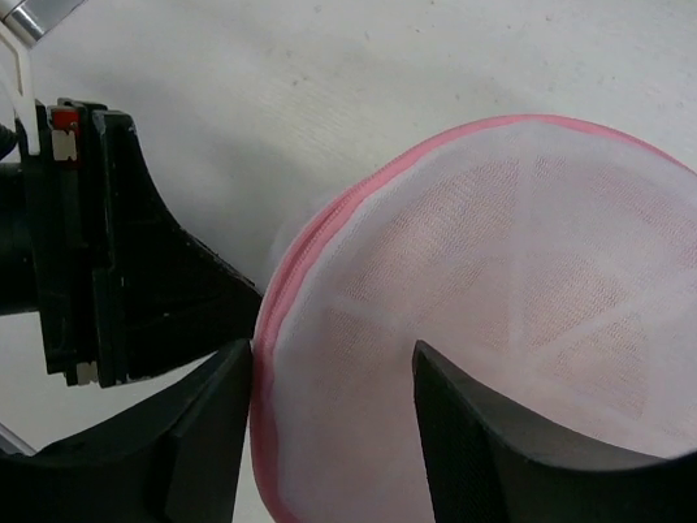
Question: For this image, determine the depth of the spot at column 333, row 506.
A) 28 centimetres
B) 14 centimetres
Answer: B

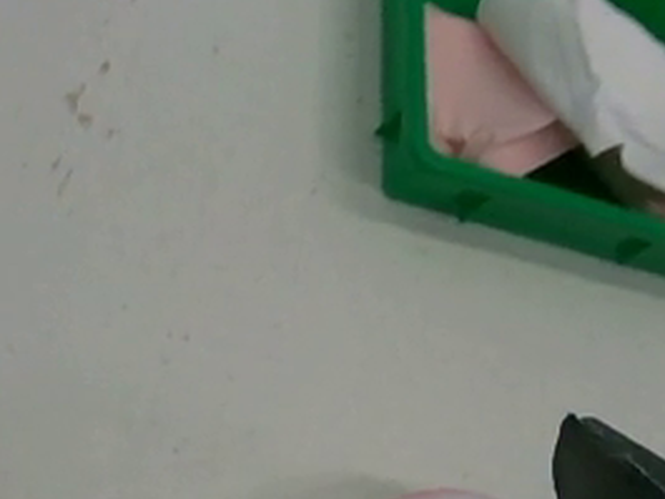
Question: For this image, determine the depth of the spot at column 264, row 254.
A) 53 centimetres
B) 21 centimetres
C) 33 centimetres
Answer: A

